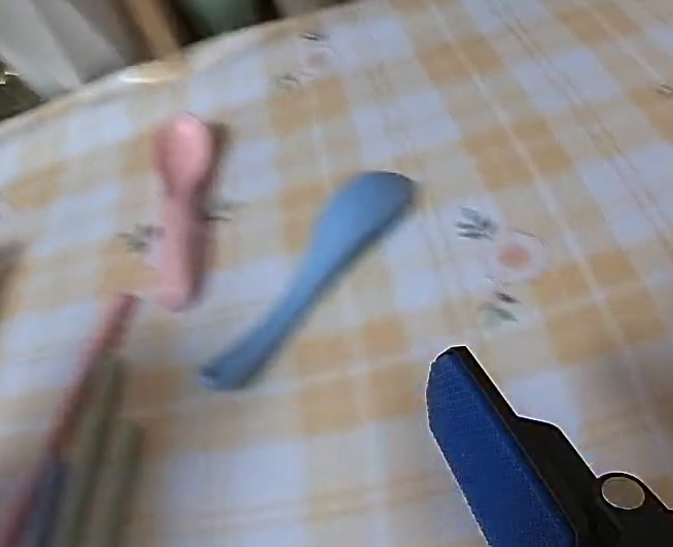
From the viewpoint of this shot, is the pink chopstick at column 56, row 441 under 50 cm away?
Yes.
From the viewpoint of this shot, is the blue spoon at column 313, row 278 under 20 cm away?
No.
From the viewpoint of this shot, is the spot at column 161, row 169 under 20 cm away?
No.
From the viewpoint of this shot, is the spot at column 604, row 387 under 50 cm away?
Yes.
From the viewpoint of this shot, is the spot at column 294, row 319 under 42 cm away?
Yes.
